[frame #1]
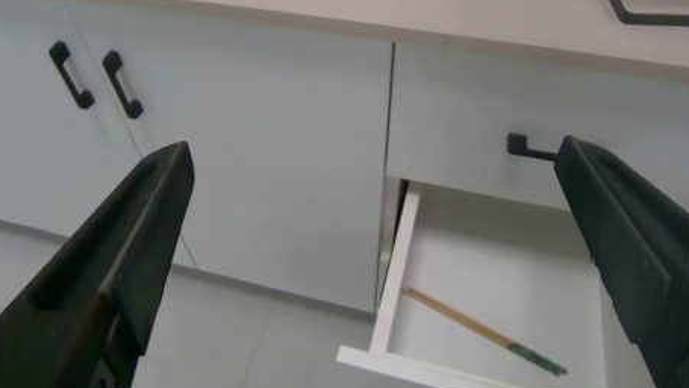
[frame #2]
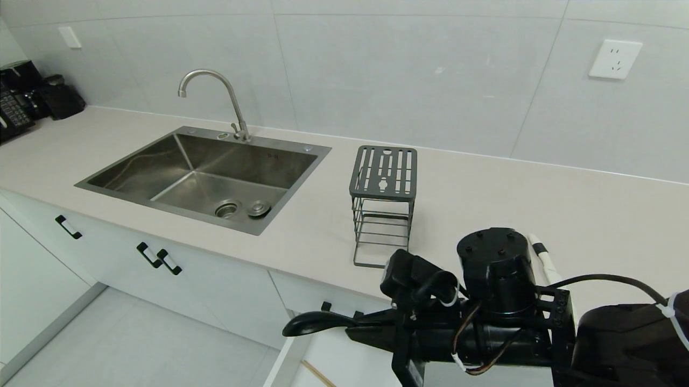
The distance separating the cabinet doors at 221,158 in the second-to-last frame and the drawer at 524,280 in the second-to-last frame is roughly 19.6 inches.
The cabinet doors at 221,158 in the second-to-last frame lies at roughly 28.1 inches from the camera.
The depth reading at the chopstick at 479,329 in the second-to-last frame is 28.6 inches.
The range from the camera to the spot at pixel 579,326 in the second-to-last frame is 29.1 inches.
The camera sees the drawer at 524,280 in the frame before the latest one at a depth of 30.8 inches.
